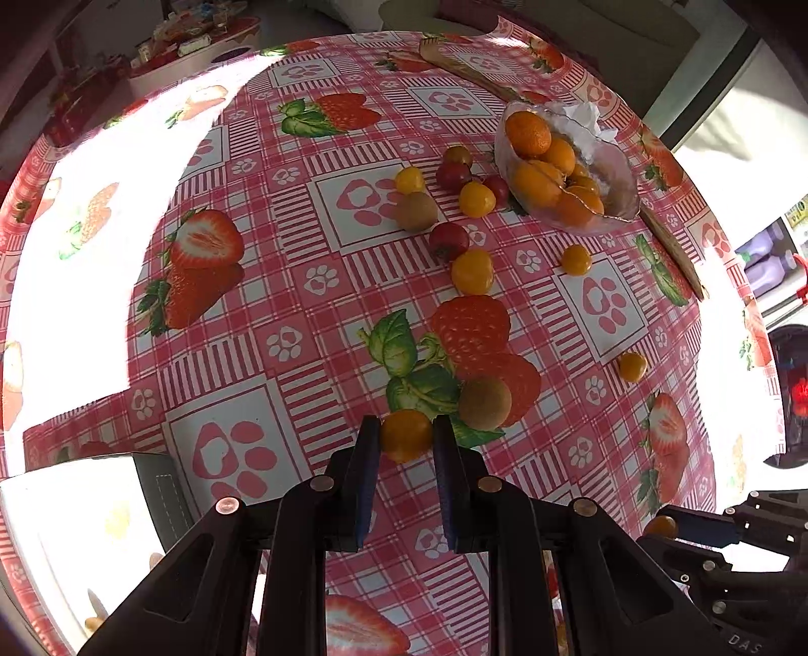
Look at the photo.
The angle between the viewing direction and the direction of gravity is 21°.
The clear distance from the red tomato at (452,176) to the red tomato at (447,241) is 1.6in.
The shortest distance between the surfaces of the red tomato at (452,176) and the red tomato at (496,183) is 0.4in.
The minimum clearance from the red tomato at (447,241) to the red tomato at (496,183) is 1.9in.
